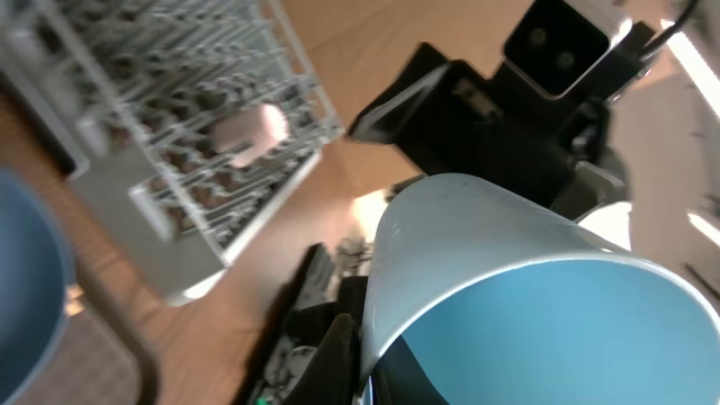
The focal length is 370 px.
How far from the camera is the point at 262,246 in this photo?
0.574 m

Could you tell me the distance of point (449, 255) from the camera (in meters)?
0.073

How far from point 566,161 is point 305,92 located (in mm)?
624

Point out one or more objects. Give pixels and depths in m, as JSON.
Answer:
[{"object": "pink cup", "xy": [248, 125], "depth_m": 0.494}]

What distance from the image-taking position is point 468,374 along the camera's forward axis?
0.119 meters

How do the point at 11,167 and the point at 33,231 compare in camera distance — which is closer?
the point at 33,231

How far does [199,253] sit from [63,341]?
12.2 centimetres

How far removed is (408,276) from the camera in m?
0.075

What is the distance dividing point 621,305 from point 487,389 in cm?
4.7

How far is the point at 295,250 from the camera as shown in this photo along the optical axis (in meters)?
0.653

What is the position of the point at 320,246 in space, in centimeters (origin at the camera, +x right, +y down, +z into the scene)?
(-8.3, 8.5, 70.6)

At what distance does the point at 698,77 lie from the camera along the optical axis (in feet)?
8.912

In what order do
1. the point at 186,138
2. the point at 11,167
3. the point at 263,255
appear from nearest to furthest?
the point at 11,167 → the point at 186,138 → the point at 263,255

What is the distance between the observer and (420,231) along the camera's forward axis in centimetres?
9.4

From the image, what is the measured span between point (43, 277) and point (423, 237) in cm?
31.6

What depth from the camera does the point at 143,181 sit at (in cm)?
33.0

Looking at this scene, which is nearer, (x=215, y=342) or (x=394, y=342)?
(x=394, y=342)

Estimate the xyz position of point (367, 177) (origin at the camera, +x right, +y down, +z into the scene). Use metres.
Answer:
(0.012, -0.072, 1.025)
